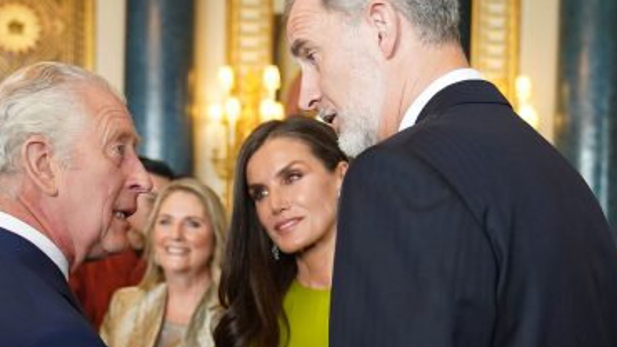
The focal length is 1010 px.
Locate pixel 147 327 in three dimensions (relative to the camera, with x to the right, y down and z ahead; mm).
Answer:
(-576, 553, 3584)

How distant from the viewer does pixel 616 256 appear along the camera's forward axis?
163 cm

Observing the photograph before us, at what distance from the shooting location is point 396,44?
165 centimetres

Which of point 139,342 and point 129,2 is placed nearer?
point 139,342

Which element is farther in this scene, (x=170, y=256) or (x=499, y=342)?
(x=170, y=256)

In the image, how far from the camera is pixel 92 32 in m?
8.98

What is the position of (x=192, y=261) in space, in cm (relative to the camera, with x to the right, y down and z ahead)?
(-42, 32, 366)

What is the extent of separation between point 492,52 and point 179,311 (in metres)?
6.32

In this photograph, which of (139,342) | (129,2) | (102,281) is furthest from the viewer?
(129,2)

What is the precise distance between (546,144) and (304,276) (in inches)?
51.6

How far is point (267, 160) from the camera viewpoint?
2.79 meters

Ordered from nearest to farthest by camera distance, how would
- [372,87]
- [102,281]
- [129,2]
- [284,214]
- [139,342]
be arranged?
[372,87], [284,214], [139,342], [102,281], [129,2]

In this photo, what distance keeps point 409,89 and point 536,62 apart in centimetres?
795

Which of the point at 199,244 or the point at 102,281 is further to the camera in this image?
the point at 102,281

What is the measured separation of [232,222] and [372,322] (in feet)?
5.02

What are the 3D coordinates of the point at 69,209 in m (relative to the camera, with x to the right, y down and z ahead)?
(-0.40, 0.06, 1.66)

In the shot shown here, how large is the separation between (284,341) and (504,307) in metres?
1.32

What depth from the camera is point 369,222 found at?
4.67ft

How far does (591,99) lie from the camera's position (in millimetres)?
8470

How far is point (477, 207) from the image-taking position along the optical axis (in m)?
1.40

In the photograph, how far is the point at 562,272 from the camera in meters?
1.47

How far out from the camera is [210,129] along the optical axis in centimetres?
869

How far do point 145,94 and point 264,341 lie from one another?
232 inches
